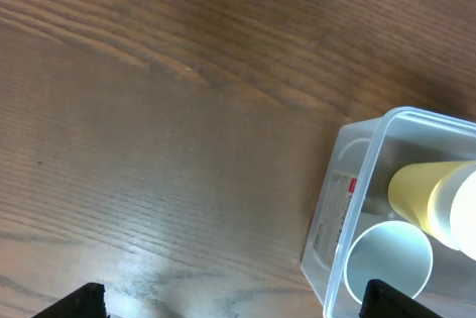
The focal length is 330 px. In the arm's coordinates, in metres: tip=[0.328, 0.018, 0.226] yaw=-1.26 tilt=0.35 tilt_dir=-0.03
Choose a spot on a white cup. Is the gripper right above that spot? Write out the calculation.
White cup: pixel (391, 252)
Where the gripper would land: (197, 186)
Offset right in the picture ≈ 0.175 m
Offset up in the picture ≈ -0.053 m
Picture right, in the arm's axes = (cos(yaw), sin(yaw)) = (cos(-1.26), sin(-1.26)) = (0.306, -0.952)
Picture up, in the arm's axes = (-sin(yaw), cos(yaw)) = (0.952, 0.306)
Move = offset right · picture right + offset up · picture up = 0.175 · (0.306, -0.952) + (-0.053) · (0.952, 0.306) = (0.003, -0.183) m
New position = tip + move = (0.328, 0.018) + (0.003, -0.183) = (0.331, -0.165) m
Length of the move = √(0.003² + (-0.183)²) = 0.183 m
Lined up (within 0.02 m)? 0.183 ≥ 0.02, so no
